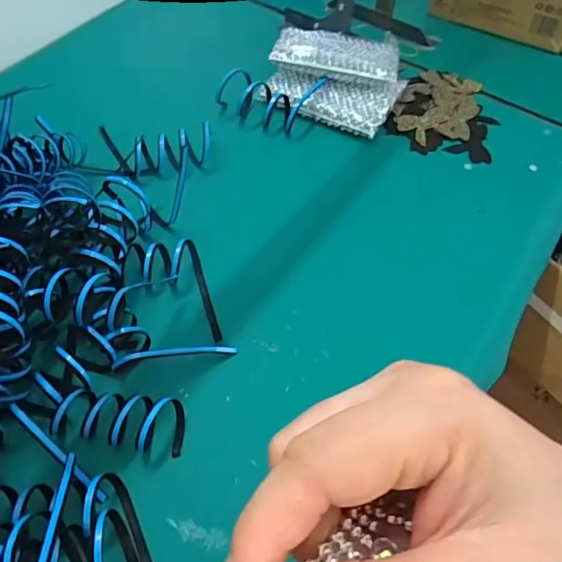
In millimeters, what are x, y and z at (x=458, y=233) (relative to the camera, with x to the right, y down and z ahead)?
(249, -66, 697)

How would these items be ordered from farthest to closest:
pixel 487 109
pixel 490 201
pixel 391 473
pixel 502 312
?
1. pixel 487 109
2. pixel 490 201
3. pixel 502 312
4. pixel 391 473

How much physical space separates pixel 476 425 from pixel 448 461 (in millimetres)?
12

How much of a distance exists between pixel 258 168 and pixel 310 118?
0.137 meters

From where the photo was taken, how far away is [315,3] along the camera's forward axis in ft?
3.395

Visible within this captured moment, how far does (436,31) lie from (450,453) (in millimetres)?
1085

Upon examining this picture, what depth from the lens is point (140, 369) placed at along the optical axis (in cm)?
56.7

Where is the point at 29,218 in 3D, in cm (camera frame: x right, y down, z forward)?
(-31.5, -7.9, 62.2)

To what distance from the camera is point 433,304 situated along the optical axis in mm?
629

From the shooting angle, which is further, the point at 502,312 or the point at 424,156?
the point at 424,156

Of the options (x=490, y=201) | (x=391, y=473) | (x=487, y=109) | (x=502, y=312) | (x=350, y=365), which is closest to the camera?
(x=391, y=473)

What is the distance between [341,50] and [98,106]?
41.5 centimetres

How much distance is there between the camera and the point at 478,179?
763 mm

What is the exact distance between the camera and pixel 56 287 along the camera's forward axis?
1.863ft

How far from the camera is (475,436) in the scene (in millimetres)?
122

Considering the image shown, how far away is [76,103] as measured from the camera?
82.0cm

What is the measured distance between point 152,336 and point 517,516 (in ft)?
1.682

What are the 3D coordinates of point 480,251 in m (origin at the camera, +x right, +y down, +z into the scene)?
(0.275, -0.041, 0.683)

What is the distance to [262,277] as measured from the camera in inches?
25.75

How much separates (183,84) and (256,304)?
0.488 meters

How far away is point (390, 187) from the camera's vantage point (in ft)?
2.433

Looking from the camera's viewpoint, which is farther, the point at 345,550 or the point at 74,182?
the point at 74,182

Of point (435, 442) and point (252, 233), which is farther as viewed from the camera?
point (252, 233)
